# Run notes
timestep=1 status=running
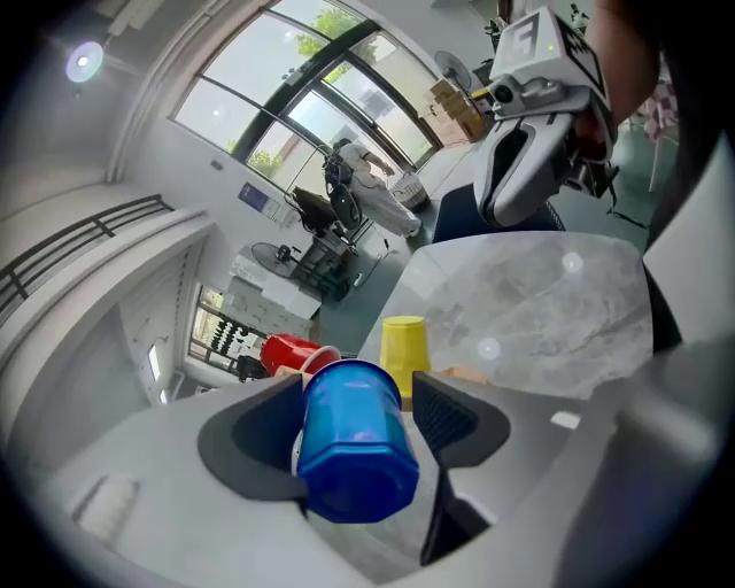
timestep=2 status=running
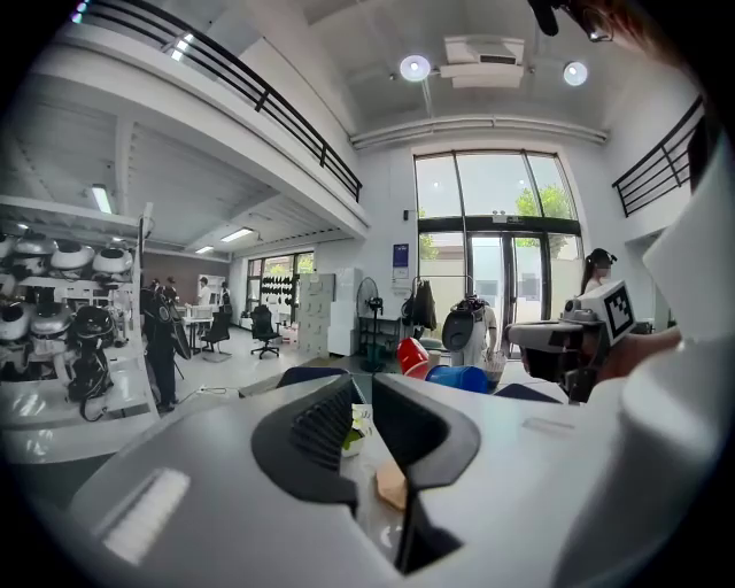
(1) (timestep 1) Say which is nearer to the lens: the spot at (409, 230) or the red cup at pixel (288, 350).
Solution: Of the spot at (409, 230) and the red cup at pixel (288, 350), nearest the camera position is the red cup at pixel (288, 350).
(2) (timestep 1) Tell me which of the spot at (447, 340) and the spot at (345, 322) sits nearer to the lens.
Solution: Between the spot at (447, 340) and the spot at (345, 322), the lens is nearest to the spot at (447, 340).
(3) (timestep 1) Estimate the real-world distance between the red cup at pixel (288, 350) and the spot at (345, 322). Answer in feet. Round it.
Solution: The straight-line distance between the red cup at pixel (288, 350) and the spot at (345, 322) is 7 ft.
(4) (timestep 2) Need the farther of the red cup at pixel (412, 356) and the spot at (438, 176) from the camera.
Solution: Between the spot at (438, 176) and the red cup at pixel (412, 356), the one that lies farther from the camera is the spot at (438, 176).
